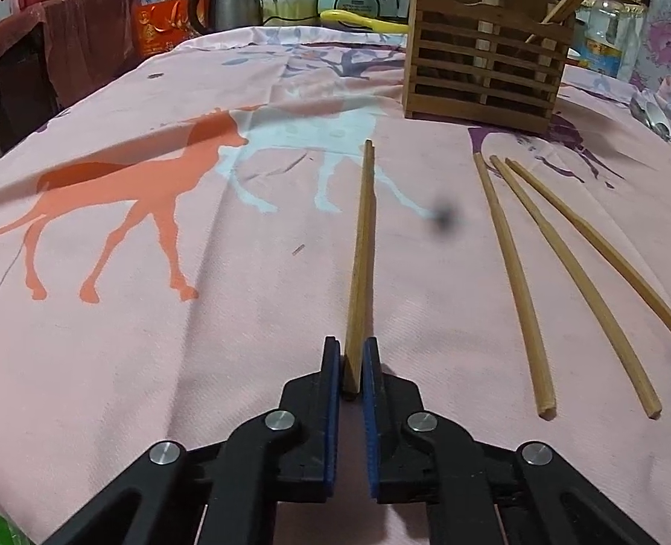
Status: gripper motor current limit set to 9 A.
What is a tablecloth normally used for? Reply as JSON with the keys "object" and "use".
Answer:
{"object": "tablecloth", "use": "covering and protecting a table"}
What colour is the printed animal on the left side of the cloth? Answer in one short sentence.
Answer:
The printed animal on the left is orange.
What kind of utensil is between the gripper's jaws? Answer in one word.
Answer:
Chopstick
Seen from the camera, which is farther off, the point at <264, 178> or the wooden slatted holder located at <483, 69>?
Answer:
The wooden slatted holder located at <483, 69>.
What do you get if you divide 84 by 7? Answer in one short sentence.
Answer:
Dividing 84 by 7 gives 12.
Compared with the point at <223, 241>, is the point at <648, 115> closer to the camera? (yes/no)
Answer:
No.
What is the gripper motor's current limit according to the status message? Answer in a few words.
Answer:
9 A
